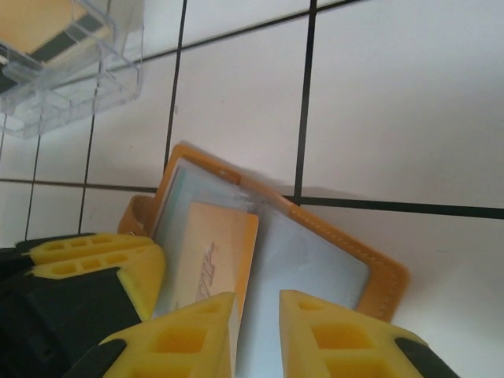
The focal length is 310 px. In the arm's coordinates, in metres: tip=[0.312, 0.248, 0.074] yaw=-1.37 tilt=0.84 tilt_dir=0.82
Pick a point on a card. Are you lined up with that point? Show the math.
Card: pixel (213, 251)
Going straight down, the gripper lands at: (330, 286)
Offset right in the image ≈ -0.054 m
Offset up in the image ≈ 0.017 m
Image right, in the arm's axes = (cos(yaw), sin(yaw)) = (cos(-1.37), sin(-1.37)) = (0.199, -0.980)
Image up, in the arm's axes = (-sin(yaw), cos(yaw)) = (0.980, 0.199)
Move = offset right * image right + offset up * image up = -0.054 * (0.199, -0.980) + 0.017 * (0.980, 0.199) = (0.006, 0.056) m
Target = tip + move = (0.312, 0.248) + (0.006, 0.056) = (0.318, 0.304) m
Length of the move = sqrt(0.006^2 + 0.056^2) = 0.056 m
Lined up (within 0.02 m)? 0.056 >= 0.02, so no
